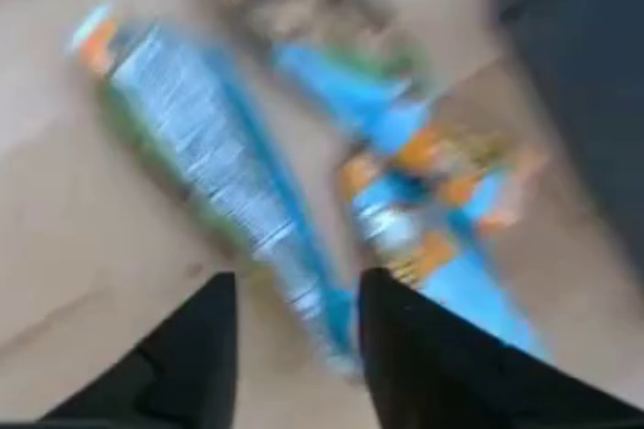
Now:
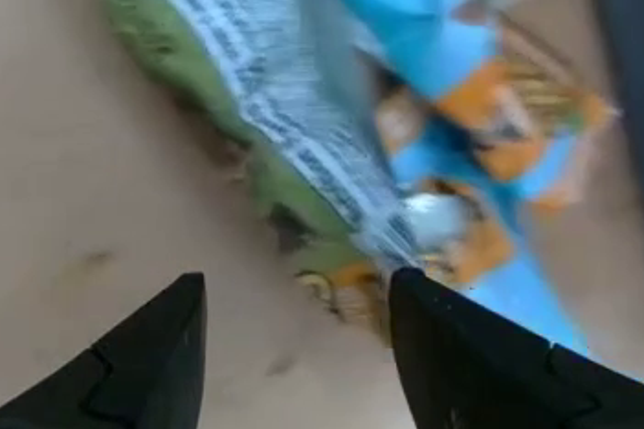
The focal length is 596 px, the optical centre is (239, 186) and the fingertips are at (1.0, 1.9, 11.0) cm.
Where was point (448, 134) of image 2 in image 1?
[410, 179]
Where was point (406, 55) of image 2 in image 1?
[365, 130]
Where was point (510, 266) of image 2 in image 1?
[459, 262]
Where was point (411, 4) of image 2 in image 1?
[367, 97]
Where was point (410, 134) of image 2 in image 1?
[373, 178]
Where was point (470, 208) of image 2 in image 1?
[424, 222]
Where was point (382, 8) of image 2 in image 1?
[346, 102]
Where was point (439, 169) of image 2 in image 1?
[407, 203]
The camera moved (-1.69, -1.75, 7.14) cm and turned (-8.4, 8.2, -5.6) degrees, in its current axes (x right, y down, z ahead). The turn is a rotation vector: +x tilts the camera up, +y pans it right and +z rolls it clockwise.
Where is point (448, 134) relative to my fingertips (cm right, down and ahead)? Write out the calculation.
In image 1: (410, 179)
Lens distortion: small
With the camera's turn undone = (410, 179) rotated by (8.4, -8.2, 5.6) degrees = (326, 105)
Disparity in x = 326 - 448 = -122 px
Pixels from centre = 326 - 239 = 87 px
Depth = (focal length * move right - pixels from centre * move ahead) / disparity = (596 * (-1.69) - 87 * 7.14) / (-122) = (-1007.24 - 621.18) / (-122) = -1628.42 / (-122) = 13.3 cm
Right of the camera = (x - centre x) * depth / focal length = (448 - 239) * 13.3 / 596 = 4.7 cm
Down from the camera = (y - centre y) * depth / focal length = (134 - 186) * 13.3 / 596 = -1.2 cm
From the fingertips = (right, down, depth) - fingertips = (4.7, -1.2, 13.3) - (1.0, 1.9, 11.0) = (3.7, -3.1, 2.3) cm
Between the fingers? no
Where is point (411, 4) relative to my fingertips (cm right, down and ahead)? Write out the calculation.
In image 1: (367, 97)
Lens distortion: small
With the camera's turn undone = (367, 97) rotated by (8.4, -8.2, 5.6) degrees = (295, 17)
Disparity in x = 295 - 411 = -116 px
Pixels from centre = 295 - 239 = 56 px
Depth = (focal length * move right - pixels from centre * move ahead) / disparity = (596 * (-1.69) - 56 * 7.14) / (-116) = (-1007.24 - 399.84) / (-116) = -1407.08 / (-116) = 12.1 cm
Right of the camera = (x - centre x) * depth / focal length = (411 - 239) * 12.1 / 596 = 3.5 cm
Down from the camera = (y - centre y) * depth / focal length = (4 - 186) * 12.1 / 596 = -3.7 cm
From the fingertips = (right, down, depth) - fingertips = (3.5, -3.7, 12.1) - (1.0, 1.9, 11.0) = (2.5, -5.6, 1.1) cm
Between the fingers? no
